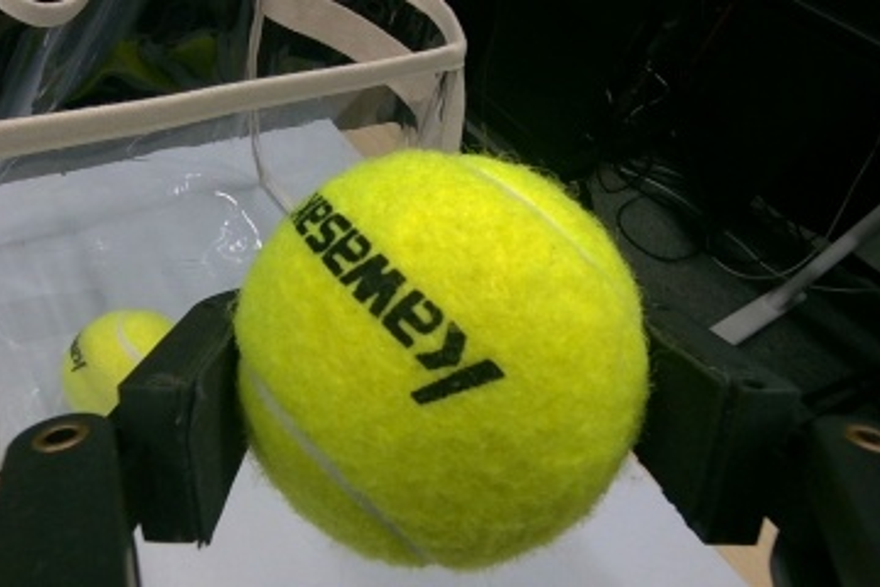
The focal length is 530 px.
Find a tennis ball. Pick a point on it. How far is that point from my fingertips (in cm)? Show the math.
Where the fingertips would meet: at (427, 323), depth ≈ 11.2 cm
Tennis ball: at (446, 380), depth ≈ 6.5 cm
Forward = object depth − fingertip depth = 6.5 − 11.2 = -4.7 cm
Right of the fingertips ≈ -0.1 cm
Down from the fingertips ≈ 0.4 cm
Distance = √(forward² + right² + down²) = √((-4.7)² + (-0.1)² + 0.4²) = 4.7 cm
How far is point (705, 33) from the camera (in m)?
1.558
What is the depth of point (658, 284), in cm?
144.3
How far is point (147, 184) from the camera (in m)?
0.430
